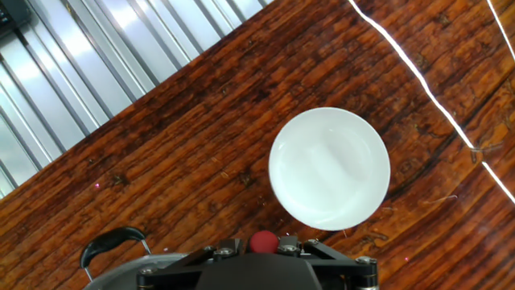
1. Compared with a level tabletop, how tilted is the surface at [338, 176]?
Around 5°.
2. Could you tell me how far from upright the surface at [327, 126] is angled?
Around 32°.
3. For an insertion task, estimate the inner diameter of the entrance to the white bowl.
Around 15 cm.
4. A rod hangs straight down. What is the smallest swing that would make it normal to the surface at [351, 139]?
Around 53°.
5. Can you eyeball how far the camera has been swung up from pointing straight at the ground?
Around 7°.
